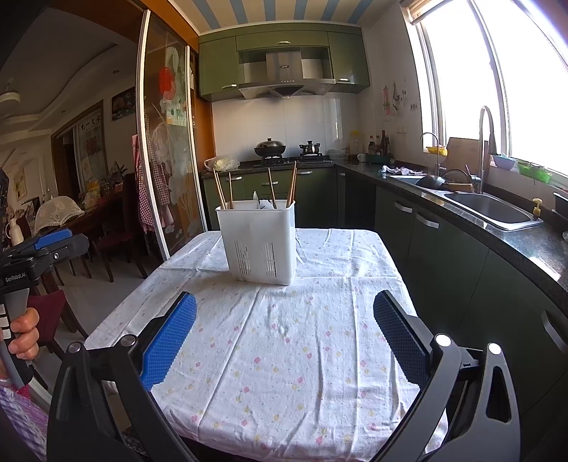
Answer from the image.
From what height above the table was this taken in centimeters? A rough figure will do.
26 centimeters.
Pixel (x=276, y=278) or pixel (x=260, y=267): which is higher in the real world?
Pixel (x=260, y=267).
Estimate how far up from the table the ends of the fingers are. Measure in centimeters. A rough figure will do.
18 centimeters.
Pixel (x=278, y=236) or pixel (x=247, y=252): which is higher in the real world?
Pixel (x=278, y=236).
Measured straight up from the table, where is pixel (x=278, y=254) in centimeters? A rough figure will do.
7 centimeters.
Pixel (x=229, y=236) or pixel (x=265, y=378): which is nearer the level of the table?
Pixel (x=265, y=378).
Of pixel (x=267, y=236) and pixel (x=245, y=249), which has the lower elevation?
Pixel (x=245, y=249).
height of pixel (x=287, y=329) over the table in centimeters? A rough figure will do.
0 centimeters.
